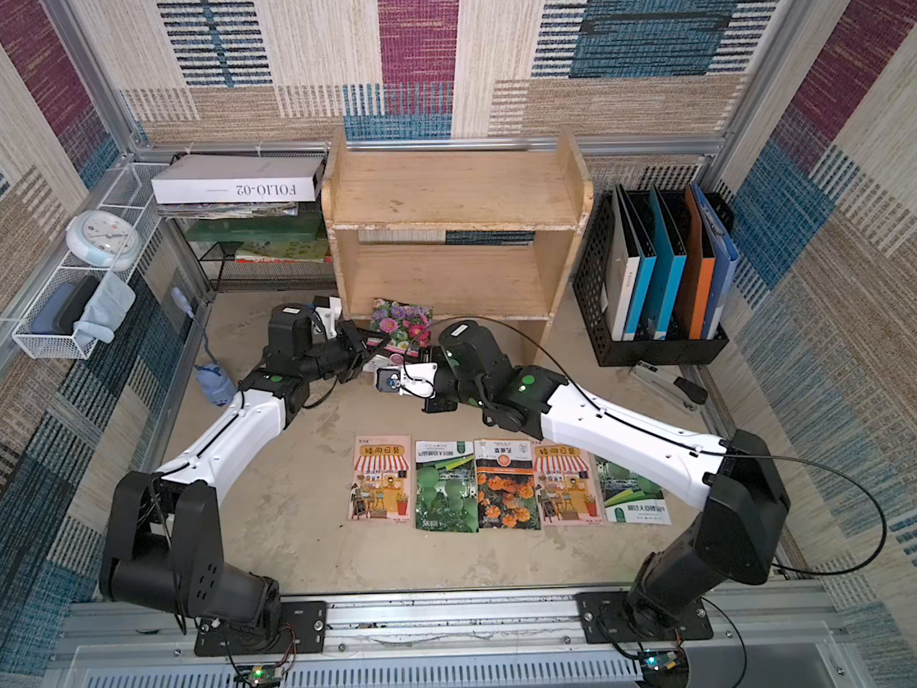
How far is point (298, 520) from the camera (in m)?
0.861
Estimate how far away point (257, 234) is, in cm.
95.6
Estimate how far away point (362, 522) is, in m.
0.857
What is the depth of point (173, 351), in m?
1.131
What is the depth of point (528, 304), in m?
0.905
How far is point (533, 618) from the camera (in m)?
0.771
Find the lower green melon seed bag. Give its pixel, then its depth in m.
(447, 501), 0.874 m
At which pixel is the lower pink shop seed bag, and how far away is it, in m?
(380, 488), 0.893 m
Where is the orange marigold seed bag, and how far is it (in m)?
(506, 497), 0.876 m
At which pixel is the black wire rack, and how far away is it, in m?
(283, 244), 1.039 m
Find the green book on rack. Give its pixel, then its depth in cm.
(260, 236), 95.3 cm
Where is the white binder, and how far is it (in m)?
(623, 273), 0.866 m
